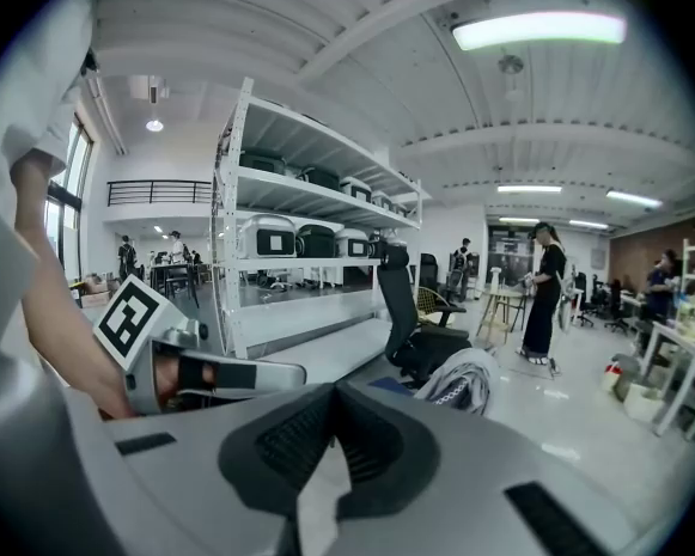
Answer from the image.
Next: the spot at pixel (430,145) or the clothing at pixel (461,378), which is closer to the camera? Tell me briefly.
The clothing at pixel (461,378), I think.
